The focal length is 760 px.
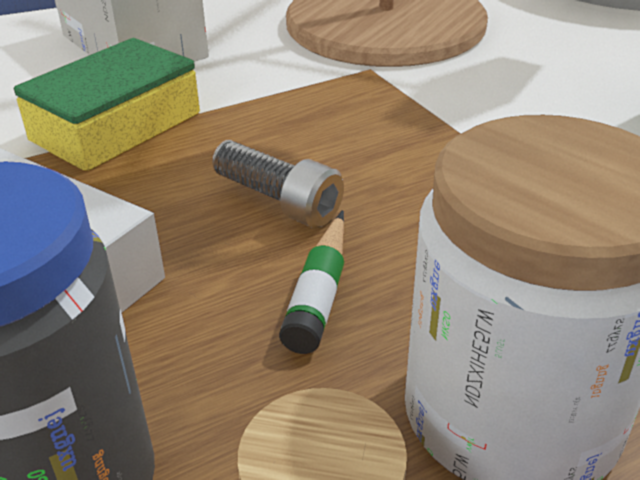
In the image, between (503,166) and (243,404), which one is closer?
(503,166)

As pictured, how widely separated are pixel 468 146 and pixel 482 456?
0.326 feet

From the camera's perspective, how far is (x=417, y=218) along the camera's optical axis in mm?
385

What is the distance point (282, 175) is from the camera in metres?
0.38

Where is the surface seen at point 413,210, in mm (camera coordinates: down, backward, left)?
(-15, -391, -48)

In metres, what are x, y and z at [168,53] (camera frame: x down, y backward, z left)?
(-0.113, -0.461, 0.092)

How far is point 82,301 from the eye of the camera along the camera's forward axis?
7.69 inches

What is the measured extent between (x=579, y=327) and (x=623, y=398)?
0.04 meters

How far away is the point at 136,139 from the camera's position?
44.1 cm

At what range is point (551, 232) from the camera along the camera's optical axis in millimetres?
197

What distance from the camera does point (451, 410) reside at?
0.24 meters

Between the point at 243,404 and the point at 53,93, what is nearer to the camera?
the point at 243,404

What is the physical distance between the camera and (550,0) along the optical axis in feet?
2.04

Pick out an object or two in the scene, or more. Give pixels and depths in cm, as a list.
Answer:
- marker (314, 292): 31.6 cm
- bolt (284, 182): 37.5 cm

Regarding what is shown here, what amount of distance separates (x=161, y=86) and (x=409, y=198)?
16.0 cm

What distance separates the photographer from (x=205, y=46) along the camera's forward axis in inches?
21.13

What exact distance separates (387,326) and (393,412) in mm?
46

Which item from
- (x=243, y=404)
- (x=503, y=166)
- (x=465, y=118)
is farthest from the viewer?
(x=465, y=118)
